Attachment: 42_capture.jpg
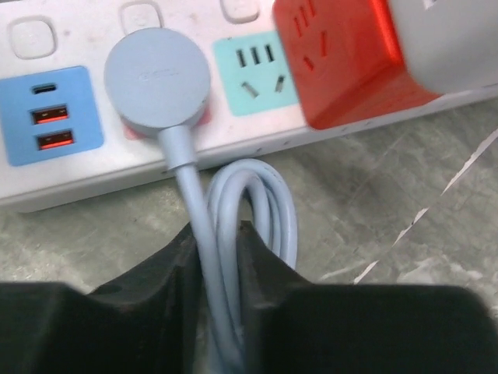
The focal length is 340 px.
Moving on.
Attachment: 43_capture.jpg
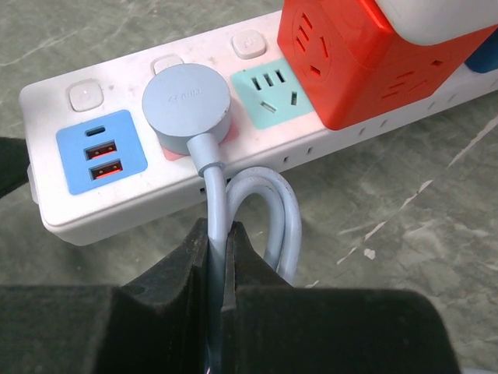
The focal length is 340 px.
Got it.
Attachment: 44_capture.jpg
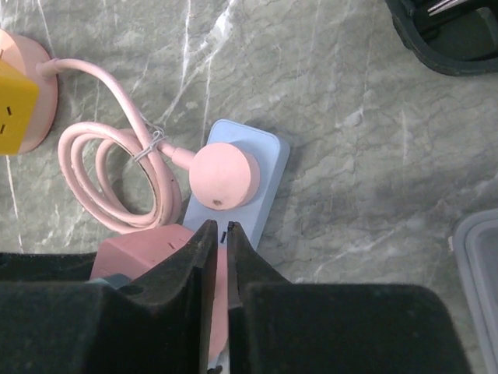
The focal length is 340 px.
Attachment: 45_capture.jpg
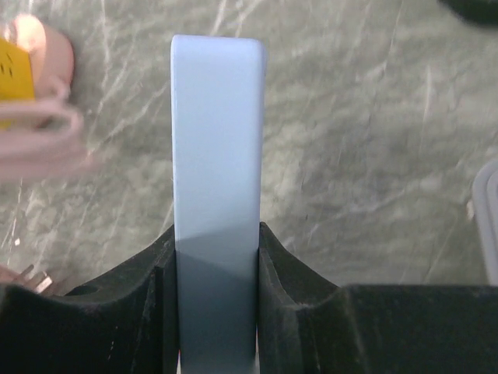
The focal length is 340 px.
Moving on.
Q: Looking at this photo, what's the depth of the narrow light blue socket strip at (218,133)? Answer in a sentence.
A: That's 9.5 centimeters.
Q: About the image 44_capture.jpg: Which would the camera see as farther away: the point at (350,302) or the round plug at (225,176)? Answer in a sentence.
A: The round plug at (225,176) is more distant.
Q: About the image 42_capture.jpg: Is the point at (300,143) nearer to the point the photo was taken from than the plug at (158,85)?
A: no
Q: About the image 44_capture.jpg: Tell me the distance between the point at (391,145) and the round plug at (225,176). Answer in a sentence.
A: I get 9.2 centimeters.
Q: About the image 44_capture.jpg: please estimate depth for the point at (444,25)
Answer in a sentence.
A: That's 16.9 centimeters.
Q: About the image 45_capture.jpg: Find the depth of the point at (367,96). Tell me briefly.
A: Estimated at 18.4 centimeters.
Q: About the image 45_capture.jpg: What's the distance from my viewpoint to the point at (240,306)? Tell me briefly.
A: 11.2 centimeters, roughly.
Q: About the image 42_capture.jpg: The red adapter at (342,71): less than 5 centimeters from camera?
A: no
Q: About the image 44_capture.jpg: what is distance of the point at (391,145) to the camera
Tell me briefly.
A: Maybe 18.8 centimeters.
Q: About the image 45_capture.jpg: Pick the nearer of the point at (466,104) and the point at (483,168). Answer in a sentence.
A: The point at (483,168) is nearer the lens.
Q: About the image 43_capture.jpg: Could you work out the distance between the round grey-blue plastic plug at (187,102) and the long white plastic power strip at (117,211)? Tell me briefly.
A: Looks like 5.3 centimeters.
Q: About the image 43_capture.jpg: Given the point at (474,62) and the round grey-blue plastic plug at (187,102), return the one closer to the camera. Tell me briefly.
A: Going with the round grey-blue plastic plug at (187,102).
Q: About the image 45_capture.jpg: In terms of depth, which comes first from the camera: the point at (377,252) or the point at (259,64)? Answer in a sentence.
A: Pretty sure it's the point at (259,64).
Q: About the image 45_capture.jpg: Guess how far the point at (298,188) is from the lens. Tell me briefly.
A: Estimated at 19.0 centimeters.
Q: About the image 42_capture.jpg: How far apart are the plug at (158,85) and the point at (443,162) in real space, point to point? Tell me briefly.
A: roughly 15.4 centimeters
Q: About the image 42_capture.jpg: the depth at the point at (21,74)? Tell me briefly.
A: 12.1 centimeters from the camera.
